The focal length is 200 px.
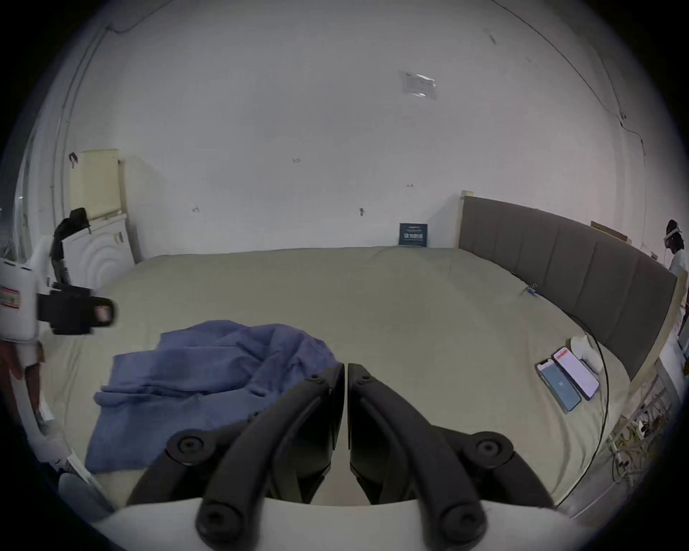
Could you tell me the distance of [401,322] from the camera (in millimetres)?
457

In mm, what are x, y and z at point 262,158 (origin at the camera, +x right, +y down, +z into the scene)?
(-423, -602, 879)

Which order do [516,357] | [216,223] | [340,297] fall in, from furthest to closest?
[216,223] → [340,297] → [516,357]

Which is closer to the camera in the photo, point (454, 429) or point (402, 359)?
point (454, 429)

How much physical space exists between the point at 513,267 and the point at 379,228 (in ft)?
2.296

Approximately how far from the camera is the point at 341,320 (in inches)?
18.44

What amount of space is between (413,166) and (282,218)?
2.475 ft

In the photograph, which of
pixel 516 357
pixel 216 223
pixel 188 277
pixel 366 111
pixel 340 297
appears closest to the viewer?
pixel 516 357

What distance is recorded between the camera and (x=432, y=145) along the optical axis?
0.913 m

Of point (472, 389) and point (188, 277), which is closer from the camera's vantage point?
point (472, 389)

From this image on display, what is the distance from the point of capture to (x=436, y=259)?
0.849 meters

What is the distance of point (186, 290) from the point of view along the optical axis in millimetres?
577

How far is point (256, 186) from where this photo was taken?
93.6cm

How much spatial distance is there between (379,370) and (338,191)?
0.896m

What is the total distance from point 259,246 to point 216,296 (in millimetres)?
566

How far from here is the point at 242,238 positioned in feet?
3.392

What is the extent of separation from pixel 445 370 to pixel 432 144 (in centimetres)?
111.8

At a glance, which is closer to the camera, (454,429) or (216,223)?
(454,429)

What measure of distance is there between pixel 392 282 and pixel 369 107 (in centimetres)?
90.9

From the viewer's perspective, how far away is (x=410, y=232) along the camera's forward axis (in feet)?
3.638

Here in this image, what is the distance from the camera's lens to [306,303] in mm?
535

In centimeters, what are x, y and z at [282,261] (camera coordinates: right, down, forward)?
(-26.9, -6.1, 85.0)

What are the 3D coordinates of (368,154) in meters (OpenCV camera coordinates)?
(0.119, -0.625, 0.922)
